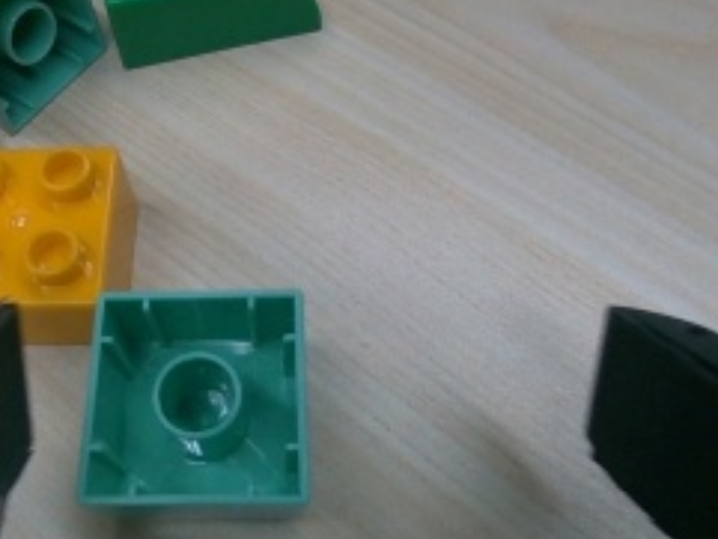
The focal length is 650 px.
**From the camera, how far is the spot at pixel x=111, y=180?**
4.3 in.

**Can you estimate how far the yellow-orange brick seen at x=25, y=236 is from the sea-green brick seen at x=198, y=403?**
1.6 in.

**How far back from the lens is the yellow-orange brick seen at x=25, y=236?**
4.0 in.

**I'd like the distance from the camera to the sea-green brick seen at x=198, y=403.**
4.3 in.

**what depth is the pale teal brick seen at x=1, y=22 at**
4.7 in.

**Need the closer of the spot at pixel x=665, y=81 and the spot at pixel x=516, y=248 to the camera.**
The spot at pixel x=516, y=248.

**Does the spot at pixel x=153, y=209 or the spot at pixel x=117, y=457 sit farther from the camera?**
The spot at pixel x=153, y=209.

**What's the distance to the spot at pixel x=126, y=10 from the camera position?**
5.2 in.

